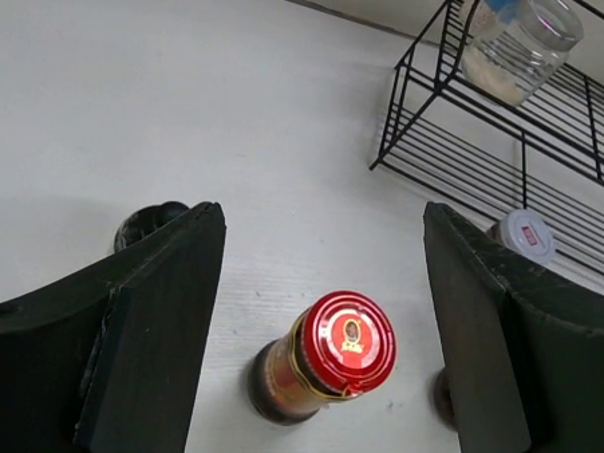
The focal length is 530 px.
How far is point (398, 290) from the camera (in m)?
0.536
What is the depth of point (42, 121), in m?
0.468
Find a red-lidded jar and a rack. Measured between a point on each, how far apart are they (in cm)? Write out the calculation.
Red-lidded jar: at (335, 355), depth ~ 32.3 cm
Rack: at (576, 126), depth ~ 87.4 cm
Difference across the image ~ 43.0 cm
Depth difference = 87.4 - 32.3 = 55.1 cm
Total distance = sqrt(difference across the image**2 + depth difference**2) = sqrt(43.0**2 + 55.1**2) = 69.9 cm
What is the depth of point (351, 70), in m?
0.701
